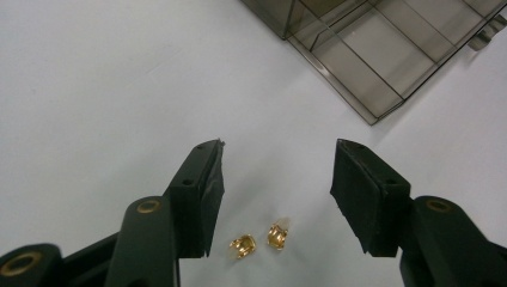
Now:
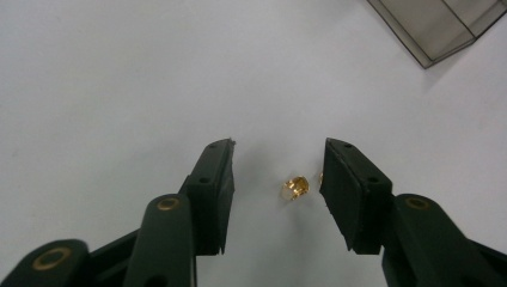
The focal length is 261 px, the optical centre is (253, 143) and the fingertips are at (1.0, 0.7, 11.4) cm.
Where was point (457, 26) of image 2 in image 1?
[390, 92]
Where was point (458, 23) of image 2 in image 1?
[390, 90]
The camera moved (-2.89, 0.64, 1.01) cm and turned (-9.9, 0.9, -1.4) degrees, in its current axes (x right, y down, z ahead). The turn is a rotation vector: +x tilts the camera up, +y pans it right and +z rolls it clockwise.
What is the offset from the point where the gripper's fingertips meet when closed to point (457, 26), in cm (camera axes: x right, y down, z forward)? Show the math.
Match in image 1: (390, 92)
Lens distortion: small
Without the rotation = (390, 92) rotated by (9.9, -0.9, 1.4) degrees = (393, 47)
Parallax in x = 393 - 457 = -64 px
Pixels from centre = 393 - 253 = 140 px
Depth = (focal length · move right - pixels from centre · move ahead) / parallax = (261 · (-2.89) - 140 · 1.01) / (-64) = (-754.29 - 141.4) / (-64) = -895.69 / (-64) = 14.0 cm
Right of the camera ≈ 11.1 cm
Down from the camera ≈ -6.4 cm
Offset = (right, down, depth) - fingertips = (11.1, -6.4, 14.0) - (1.0, 0.7, 11.4) = (10.1, -7.1, 2.6) cm
Between the fingers? no
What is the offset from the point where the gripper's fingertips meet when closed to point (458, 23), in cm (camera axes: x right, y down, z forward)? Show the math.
Match in image 1: (390, 90)
Lens distortion: small
Without the rotation = (390, 90) rotated by (9.9, -0.9, 1.4) degrees = (393, 45)
Parallax in x = 393 - 458 = -65 px
Pixels from centre = 393 - 253 = 140 px
Depth = (focal length · move right - pixels from centre · move ahead) / parallax = (261 · (-2.89) - 140 · 1.01) / (-65) = (-754.29 - 141.4) / (-65) = -895.69 / (-65) = 13.8 cm
Right of the camera ≈ 11.0 cm
Down from the camera ≈ -6.5 cm
Offset = (right, down, depth) - fingertips = (11.0, -6.5, 13.8) - (1.0, 0.7, 11.4) = (10.0, -7.2, 2.4) cm
Between the fingers? no
